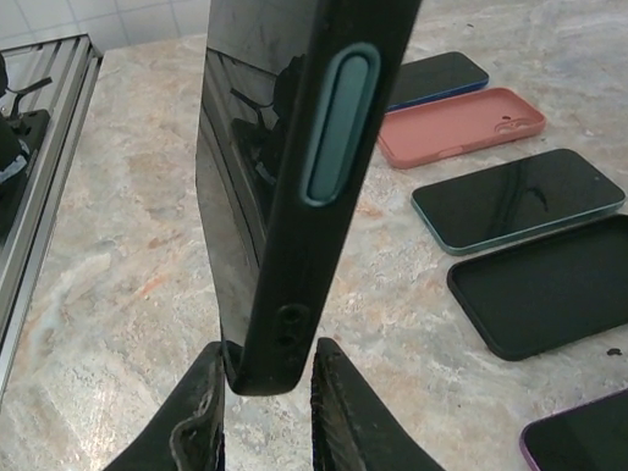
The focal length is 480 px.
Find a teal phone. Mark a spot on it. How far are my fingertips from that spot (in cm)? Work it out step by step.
Where the fingertips would meet: pixel (271, 365), depth ≈ 9.5 cm
Teal phone: pixel (518, 199), depth ≈ 37.0 cm
Ahead = object depth - fingertip depth = 37.0 - 9.5 = 27.5 cm
Right of the fingertips ≈ 19.8 cm
Down from the fingertips ≈ -2.8 cm
Straight-line distance = sqrt(ahead^2 + right^2 + down^2) = sqrt(27.5^2 + 19.8^2 + (-2.8)^2) = 34.0 cm
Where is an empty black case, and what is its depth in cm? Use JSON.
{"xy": [556, 282], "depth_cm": 32.0}
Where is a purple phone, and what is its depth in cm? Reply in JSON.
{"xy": [594, 435], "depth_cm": 24.8}
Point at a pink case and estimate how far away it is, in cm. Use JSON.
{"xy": [462, 126], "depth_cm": 44.6}
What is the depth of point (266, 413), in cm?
28.6
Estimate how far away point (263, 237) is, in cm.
6.6
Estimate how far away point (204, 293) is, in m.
0.36
